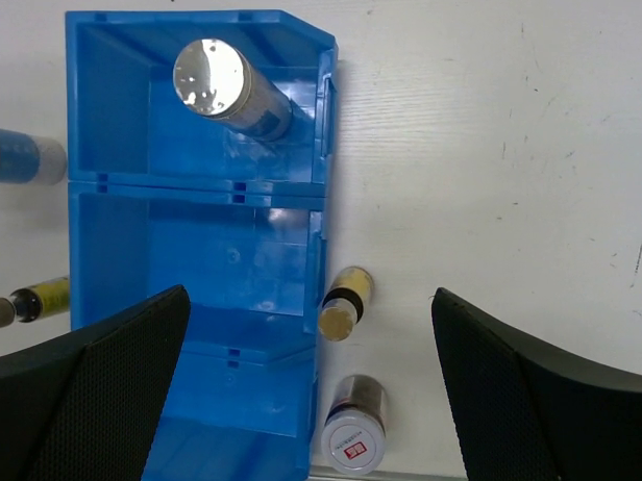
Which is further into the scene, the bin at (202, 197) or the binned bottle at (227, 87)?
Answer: The bin
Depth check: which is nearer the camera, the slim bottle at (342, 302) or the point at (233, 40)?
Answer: The slim bottle at (342, 302)
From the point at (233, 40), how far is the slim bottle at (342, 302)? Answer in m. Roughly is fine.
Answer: About 0.26 meters
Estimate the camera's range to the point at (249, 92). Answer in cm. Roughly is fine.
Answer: About 32 centimeters
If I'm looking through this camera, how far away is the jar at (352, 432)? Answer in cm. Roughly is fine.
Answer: About 38 centimeters
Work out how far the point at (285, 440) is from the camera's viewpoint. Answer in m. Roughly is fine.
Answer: About 0.48 meters
